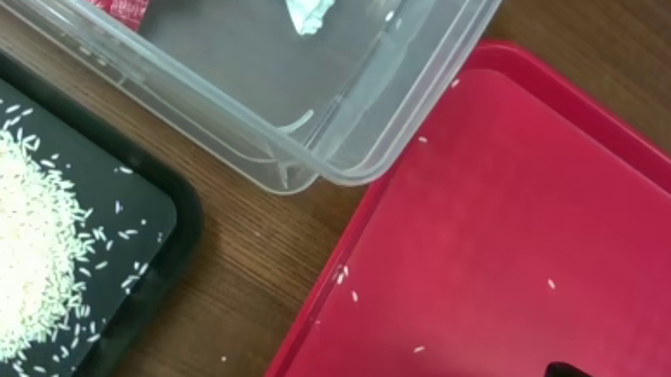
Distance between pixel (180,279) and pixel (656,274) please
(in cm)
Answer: 31.7 cm
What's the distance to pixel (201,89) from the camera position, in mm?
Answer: 205 mm
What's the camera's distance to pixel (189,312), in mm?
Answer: 303 mm
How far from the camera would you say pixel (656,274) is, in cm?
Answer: 40.4 cm
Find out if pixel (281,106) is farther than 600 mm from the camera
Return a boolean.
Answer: False
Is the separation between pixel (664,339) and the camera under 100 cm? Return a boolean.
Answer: True
